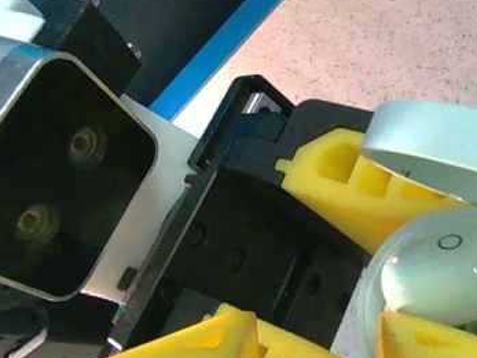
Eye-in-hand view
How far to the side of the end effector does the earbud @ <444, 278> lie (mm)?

22 mm to the right

